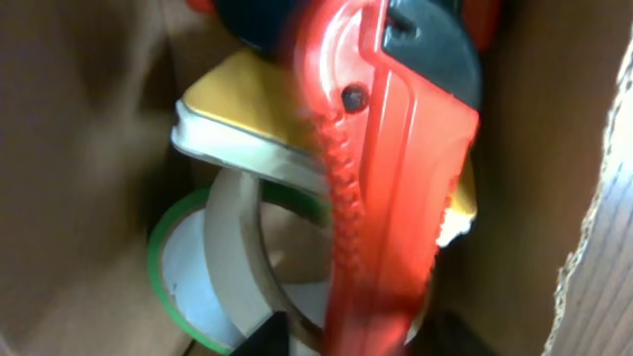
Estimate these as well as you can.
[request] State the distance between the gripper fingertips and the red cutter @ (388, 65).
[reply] Measured at the fingertips, my distance to the red cutter @ (388, 65) is 0.065m.
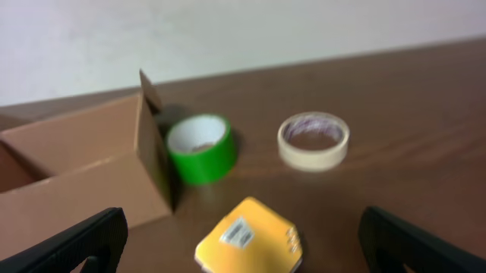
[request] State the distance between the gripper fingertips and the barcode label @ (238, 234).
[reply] Measured at the fingertips, my distance to the barcode label @ (238, 234) is 0.150m.
